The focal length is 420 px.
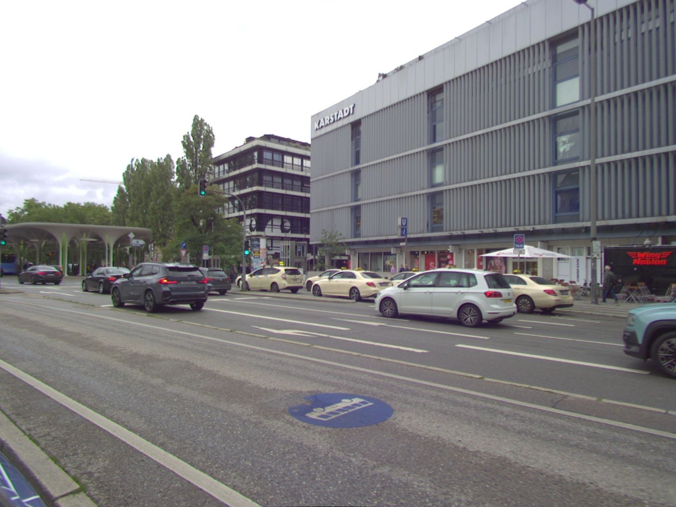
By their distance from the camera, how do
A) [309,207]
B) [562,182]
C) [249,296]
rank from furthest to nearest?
[309,207] > [562,182] > [249,296]

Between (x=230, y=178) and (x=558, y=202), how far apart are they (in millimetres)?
57162

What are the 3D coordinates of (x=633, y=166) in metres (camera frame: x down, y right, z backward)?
(-5.18, 17.99, -26.05)

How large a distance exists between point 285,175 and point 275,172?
2.88 metres

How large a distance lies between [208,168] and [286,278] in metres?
56.0

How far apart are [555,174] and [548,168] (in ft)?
2.93

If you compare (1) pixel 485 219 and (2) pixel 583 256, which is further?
(1) pixel 485 219

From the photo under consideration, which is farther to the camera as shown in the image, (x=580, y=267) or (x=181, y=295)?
(x=580, y=267)

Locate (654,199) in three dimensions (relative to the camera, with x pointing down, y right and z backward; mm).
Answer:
(-3188, 19087, -25818)

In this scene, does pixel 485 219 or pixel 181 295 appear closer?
pixel 181 295

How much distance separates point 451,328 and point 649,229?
71.7 feet

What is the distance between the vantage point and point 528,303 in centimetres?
1107

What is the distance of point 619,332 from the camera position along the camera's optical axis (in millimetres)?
11336

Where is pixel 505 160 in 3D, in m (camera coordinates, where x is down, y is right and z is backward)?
(-7.10, 13.03, -33.18)

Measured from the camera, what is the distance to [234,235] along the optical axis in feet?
136

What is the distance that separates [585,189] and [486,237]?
8.15 m

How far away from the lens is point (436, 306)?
12.0 m

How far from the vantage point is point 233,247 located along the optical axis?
128 feet

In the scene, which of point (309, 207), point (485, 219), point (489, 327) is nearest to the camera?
point (489, 327)

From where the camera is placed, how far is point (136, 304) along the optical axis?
14.0 m

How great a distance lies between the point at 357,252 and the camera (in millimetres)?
49454

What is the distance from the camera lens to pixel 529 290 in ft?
36.9

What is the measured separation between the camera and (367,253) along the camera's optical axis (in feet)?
158
